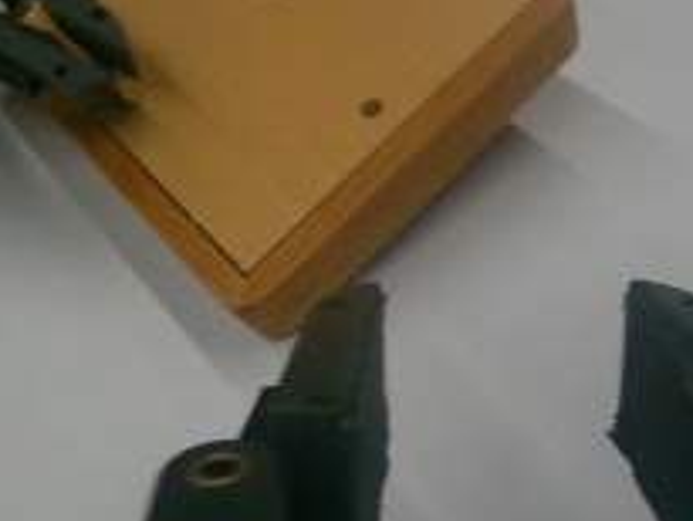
The picture puts the point at (654, 72) at a depth of 242 mm.
The picture puts the board near (319, 69) at a depth of 203 mm.
In this photo, of the point at (633, 49) and the point at (447, 289), the one closer to the camera is the point at (447, 289).
As the crow flies, the point at (654, 72) to the board near (319, 69) is 119 mm.
The range from the camera to the point at (224, 424) is 184 mm.
